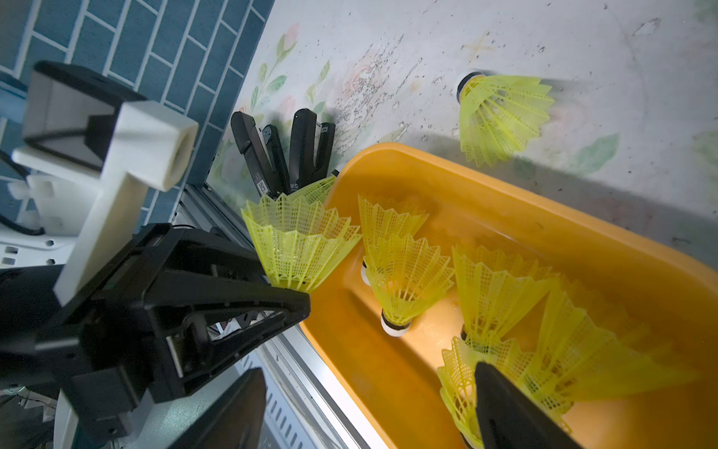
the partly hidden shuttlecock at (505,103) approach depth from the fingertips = 6.5 inches
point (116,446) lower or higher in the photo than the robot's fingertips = lower
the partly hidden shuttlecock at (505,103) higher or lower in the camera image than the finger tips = higher
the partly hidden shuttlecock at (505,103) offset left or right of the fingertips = 4.6 inches right
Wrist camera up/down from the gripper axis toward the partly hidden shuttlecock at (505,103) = up
